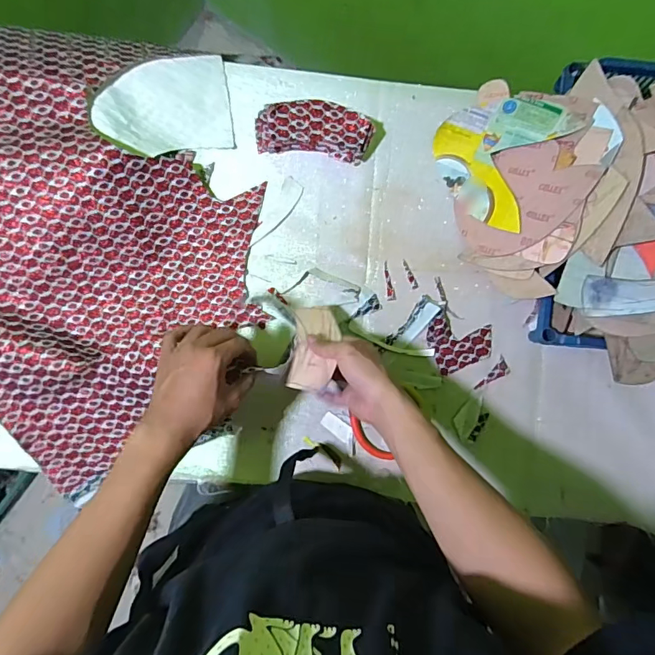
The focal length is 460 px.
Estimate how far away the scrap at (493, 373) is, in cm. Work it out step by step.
Opposite edges: (503, 356), (474, 390)
Actual size ≈ 6.4 cm
Apparent size = √((503 − 474)² + (390 − 356)²) = 45 px
Depth = focal length × actual size / apparent size = 460 × 6.4 / 45 = 65.4 cm
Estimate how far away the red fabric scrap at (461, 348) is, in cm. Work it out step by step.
Opposite edges: (426, 339), (492, 339)
Actual size ≈ 9.5 cm
Apparent size = 492 − 426 = 66 px
Depth = focal length × actual size / apparent size = 460 × 9.5 / 66 = 66.2 cm
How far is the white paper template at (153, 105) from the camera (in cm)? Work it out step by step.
Opposite edges: (90, 109), (230, 109)
Actual size ≈ 19.5 cm
Apparent size = 230 − 90 = 140 px
Depth = focal length × actual size / apparent size = 460 × 19.5 / 140 = 64.1 cm
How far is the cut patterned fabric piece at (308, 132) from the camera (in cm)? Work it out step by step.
Opposite edges: (255, 122), (374, 136)
Actual size ≈ 16.9 cm
Apparent size = √((374 − 255)² + (136 − 122)²) = 120 px
Depth = focal length × actual size / apparent size = 460 × 16.9 / 120 = 64.8 cm
